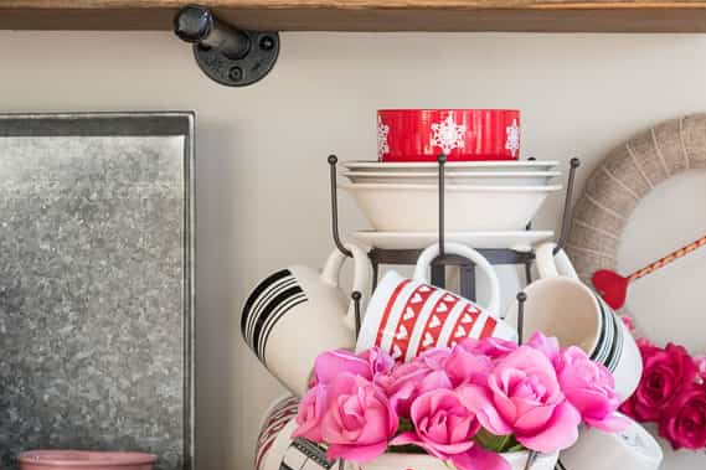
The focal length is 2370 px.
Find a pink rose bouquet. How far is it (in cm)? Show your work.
Position in the image: (458, 402)
Edge pixels: (299, 409), (617, 397)
Size in pixels = sqrt((617 - 299)**2 + (409 - 397)**2) = 318 px
True size ~ 24.2 cm
Depth = focal length * true size / size in pixels = 2370 * 24.2 / 318 = 180.4 cm
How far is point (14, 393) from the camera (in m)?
2.19
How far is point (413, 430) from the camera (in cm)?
180.2
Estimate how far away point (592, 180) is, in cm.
220.5
